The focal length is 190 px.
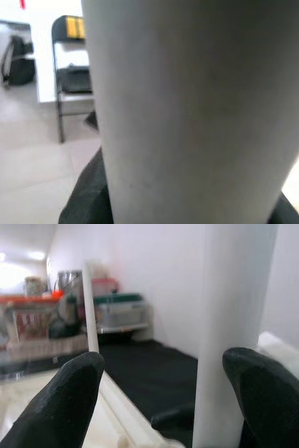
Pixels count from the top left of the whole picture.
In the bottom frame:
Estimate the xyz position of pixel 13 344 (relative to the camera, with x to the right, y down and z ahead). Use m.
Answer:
(-0.774, 0.048, 1.066)

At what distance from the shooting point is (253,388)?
0.07 m

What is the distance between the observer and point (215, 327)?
102 mm

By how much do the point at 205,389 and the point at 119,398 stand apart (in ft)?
1.54

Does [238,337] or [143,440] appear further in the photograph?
[143,440]

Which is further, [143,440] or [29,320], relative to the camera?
[29,320]

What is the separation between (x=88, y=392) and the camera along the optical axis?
0.08 metres

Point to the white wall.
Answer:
[154,265]

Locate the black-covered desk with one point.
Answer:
(140, 369)

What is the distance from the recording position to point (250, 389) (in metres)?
0.08

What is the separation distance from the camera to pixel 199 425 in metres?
0.12

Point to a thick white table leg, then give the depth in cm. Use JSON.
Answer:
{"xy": [224, 331], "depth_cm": 10.0}

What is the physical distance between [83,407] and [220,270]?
0.09 meters

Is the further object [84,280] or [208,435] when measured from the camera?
[84,280]

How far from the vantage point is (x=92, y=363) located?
3.25 inches

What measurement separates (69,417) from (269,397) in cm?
7.1

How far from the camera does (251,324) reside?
10.0 centimetres

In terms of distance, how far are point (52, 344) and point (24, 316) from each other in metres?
0.22

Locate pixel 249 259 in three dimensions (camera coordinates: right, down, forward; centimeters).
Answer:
(4.8, -3.7, 9.2)

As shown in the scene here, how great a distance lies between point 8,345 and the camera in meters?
1.05

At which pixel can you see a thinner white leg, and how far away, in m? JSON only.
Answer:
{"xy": [89, 308], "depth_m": 0.768}
